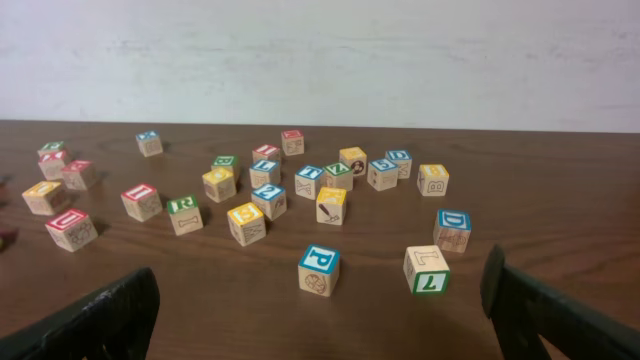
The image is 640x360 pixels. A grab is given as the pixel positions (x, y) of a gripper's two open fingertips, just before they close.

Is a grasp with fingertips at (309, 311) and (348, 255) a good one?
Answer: Yes

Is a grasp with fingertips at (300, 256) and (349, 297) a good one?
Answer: Yes

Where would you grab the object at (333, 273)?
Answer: [[295, 269], [348, 286]]

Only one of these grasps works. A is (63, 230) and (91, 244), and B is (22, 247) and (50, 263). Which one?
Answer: A

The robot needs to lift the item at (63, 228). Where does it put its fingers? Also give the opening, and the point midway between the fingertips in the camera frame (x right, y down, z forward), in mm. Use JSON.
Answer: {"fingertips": [[46, 233], [103, 243]], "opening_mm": 77, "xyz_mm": [-267, 66, 354]}

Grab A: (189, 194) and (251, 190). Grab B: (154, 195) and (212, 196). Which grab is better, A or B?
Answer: A

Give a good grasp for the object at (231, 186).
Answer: [[199, 198], [241, 184]]

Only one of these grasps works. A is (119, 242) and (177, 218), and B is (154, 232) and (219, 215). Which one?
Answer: B

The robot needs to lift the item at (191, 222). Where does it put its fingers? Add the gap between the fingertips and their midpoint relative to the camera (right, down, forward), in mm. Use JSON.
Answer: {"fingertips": [[158, 232], [212, 210]], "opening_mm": 63, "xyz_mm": [-151, 49, 377]}

